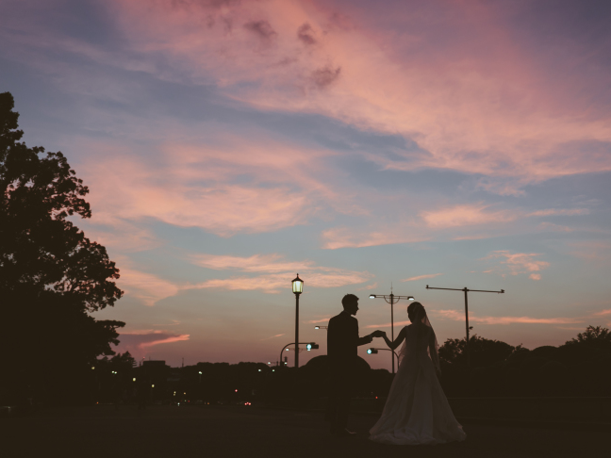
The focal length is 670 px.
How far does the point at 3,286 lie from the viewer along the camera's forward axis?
3057 cm

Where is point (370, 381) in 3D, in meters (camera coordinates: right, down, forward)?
(7.04, 16.57, 72.94)

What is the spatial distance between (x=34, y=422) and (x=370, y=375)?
5921cm

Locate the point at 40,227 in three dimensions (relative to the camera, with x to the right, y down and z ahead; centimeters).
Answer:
(-1235, -6, 3164)

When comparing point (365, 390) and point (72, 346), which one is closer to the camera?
point (72, 346)

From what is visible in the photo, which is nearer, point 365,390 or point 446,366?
point 446,366

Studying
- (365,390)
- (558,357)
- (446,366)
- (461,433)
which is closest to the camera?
(461,433)

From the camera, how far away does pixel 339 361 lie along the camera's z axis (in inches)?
434

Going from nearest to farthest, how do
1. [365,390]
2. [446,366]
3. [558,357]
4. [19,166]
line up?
[19,166], [558,357], [446,366], [365,390]

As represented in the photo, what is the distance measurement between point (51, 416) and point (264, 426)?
40.2 ft

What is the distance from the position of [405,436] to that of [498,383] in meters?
28.0

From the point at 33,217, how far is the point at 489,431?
2412 cm

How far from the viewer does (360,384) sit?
64.6 meters

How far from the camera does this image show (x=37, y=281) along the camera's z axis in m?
33.4

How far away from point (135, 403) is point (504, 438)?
6430 cm

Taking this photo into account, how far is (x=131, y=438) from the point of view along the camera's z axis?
10822 millimetres

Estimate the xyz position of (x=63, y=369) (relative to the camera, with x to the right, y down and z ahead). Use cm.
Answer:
(-1506, 879, 4226)

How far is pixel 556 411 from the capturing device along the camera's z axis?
1566 centimetres

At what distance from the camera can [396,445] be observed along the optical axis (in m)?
9.61

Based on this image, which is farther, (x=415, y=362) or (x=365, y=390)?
(x=365, y=390)

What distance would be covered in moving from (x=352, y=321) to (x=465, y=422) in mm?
6969

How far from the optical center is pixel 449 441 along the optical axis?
10.2m

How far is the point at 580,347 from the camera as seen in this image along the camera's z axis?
36699 millimetres
